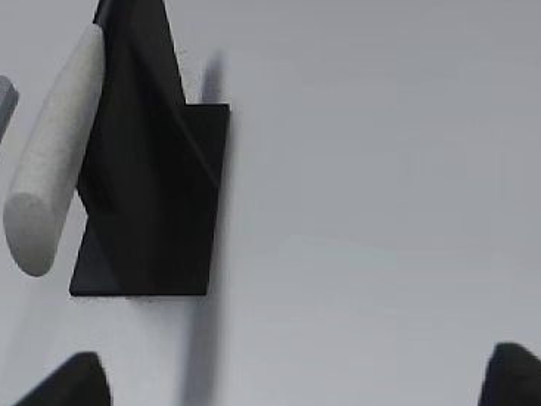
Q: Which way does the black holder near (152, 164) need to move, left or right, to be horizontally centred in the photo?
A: right
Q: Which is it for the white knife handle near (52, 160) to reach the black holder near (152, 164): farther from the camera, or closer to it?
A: farther
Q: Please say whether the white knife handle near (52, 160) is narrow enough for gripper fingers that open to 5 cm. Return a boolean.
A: true
